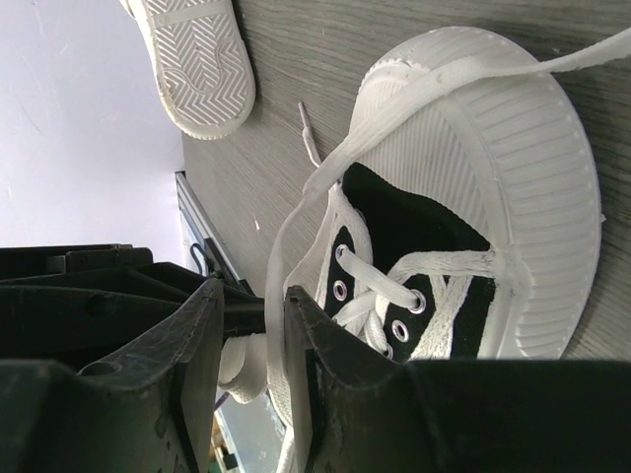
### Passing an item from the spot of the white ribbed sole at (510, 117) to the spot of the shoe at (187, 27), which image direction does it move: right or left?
left

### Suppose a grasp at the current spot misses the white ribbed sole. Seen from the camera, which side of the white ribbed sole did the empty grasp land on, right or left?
left

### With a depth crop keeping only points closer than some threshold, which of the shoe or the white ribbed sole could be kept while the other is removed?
the white ribbed sole

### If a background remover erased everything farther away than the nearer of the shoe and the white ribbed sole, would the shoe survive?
no

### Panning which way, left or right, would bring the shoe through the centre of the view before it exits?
left

